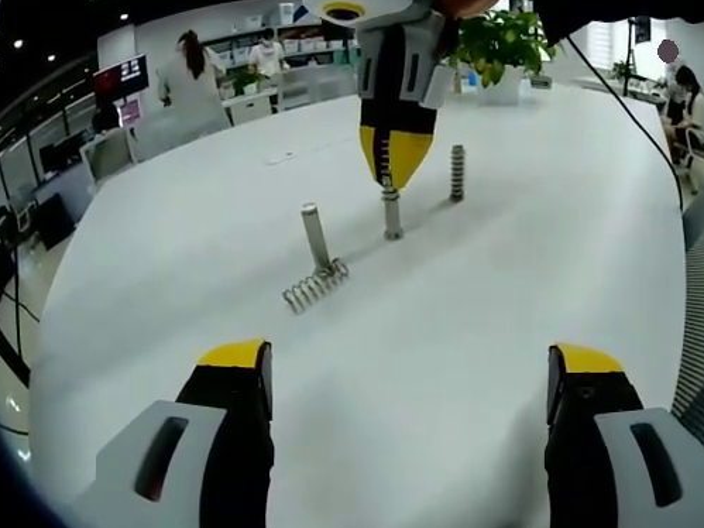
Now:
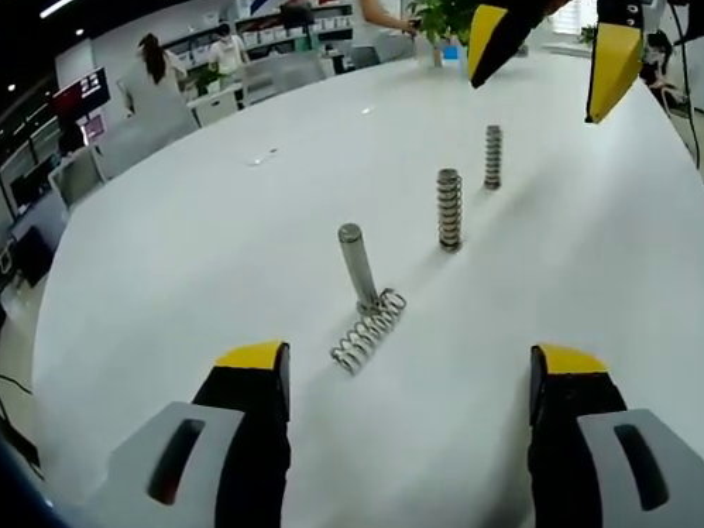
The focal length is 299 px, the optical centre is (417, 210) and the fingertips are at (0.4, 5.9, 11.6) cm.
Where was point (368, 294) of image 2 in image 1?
[322, 259]
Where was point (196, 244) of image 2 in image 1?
[211, 220]
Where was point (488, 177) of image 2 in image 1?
[454, 190]
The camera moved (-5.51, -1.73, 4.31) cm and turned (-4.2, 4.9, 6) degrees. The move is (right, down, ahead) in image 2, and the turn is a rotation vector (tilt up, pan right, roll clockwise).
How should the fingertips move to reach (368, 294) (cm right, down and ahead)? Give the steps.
In image 1: (322, 259)
Lens distortion: small
Without the rotation = (322, 259) rotated by (4.2, -4.9, -6) degrees = (299, 249)
Shift in x = 299 - 368 = -69 px
Pixels from centre = 299 - 417 = -118 px
Depth = (focal length · move right - pixels from centre · move ahead) / shift = (299 · (-5.51) - (-118) · 4.31) / (-69) = (-1647.49 - (-508.58)) / (-69) = -1138.91 / (-69) = 16.5 cm
Right of the camera ≈ -2.8 cm
Down from the camera ≈ 4.8 cm
From the fingertips = (right, down, depth) - fingertips = (-2.8, 4.8, 16.5) - (0.4, 5.9, 11.6) = (-3.2, -1.1, 4.9) cm
Between the fingers? no
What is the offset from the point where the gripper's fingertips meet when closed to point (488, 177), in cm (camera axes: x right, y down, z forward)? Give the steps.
In image 1: (454, 190)
Lens distortion: small
Without the rotation = (454, 190) rotated by (4.2, -4.9, -6) degrees = (425, 166)
Shift in x = 425 - 488 = -63 px
Pixels from centre = 425 - 417 = 8 px
Depth = (focal length · move right - pixels from centre · move ahead) / shift = (299 · (-5.51) - 8 · 4.31) / (-63) = (-1647.49 - 34.48) / (-63) = -1681.97 / (-63) = 26.7 cm
Right of the camera ≈ 6.5 cm
Down from the camera ≈ -3.1 cm
From the fingertips = (right, down, depth) - fingertips = (6.5, -3.1, 26.7) - (0.4, 5.9, 11.6) = (6.1, -9.0, 15.1) cm
Between the fingers? no
